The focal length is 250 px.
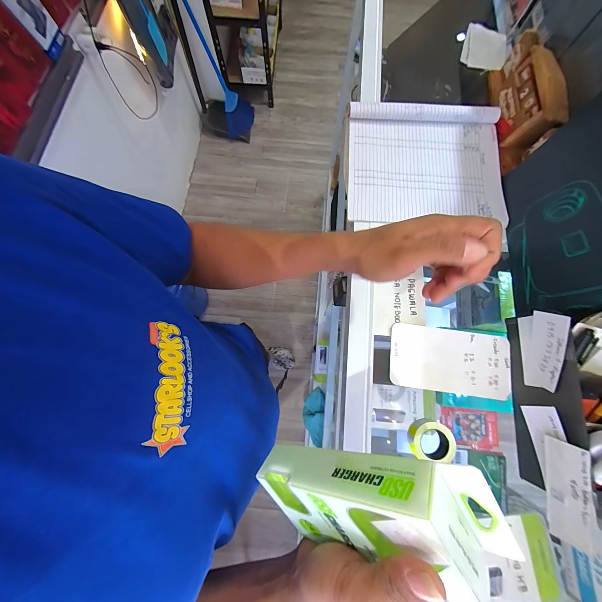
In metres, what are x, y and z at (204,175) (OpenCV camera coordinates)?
(-0.608, -0.792, 1.603)

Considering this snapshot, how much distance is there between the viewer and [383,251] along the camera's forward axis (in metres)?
0.23

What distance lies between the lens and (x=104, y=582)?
133mm

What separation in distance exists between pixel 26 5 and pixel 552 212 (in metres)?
1.13

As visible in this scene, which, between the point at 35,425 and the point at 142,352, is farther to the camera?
the point at 142,352

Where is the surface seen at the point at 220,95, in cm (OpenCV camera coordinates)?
(-48.5, -123.8, 152.7)

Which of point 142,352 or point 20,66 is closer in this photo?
point 142,352

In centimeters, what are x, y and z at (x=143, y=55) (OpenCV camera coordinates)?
(-59.2, -92.1, 95.1)

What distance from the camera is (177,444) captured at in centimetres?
17.6

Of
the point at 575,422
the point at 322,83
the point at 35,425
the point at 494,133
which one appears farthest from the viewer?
the point at 322,83

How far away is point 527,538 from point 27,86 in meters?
1.31

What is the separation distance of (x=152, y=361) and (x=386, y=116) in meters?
0.50

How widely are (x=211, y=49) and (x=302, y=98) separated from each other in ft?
2.41

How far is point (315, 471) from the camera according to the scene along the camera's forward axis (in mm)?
193

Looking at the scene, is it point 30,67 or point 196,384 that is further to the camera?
point 30,67

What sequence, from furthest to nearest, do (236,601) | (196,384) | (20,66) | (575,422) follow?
(20,66) > (575,422) > (236,601) > (196,384)

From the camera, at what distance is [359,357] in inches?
14.06

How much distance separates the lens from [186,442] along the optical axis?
7.22 inches

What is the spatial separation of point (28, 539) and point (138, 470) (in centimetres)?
4.6

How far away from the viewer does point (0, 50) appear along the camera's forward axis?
56.4 centimetres

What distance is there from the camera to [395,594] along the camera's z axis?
0.15 metres

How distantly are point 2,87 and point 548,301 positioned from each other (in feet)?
3.57

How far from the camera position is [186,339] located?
0.21 meters
